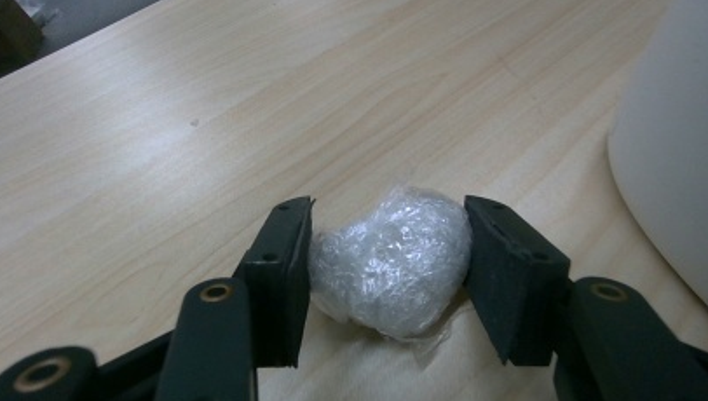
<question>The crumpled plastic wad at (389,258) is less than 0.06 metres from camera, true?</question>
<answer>no</answer>
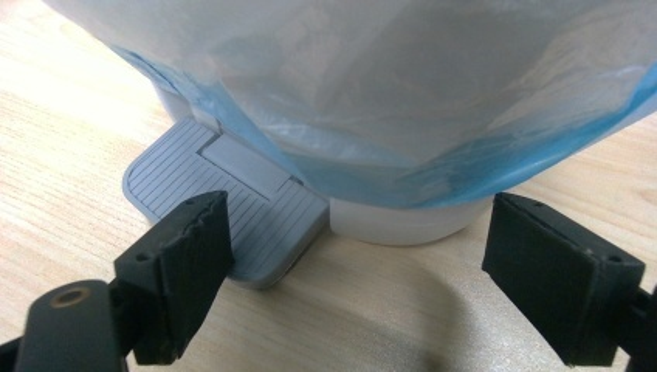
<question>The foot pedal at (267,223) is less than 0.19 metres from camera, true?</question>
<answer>yes</answer>
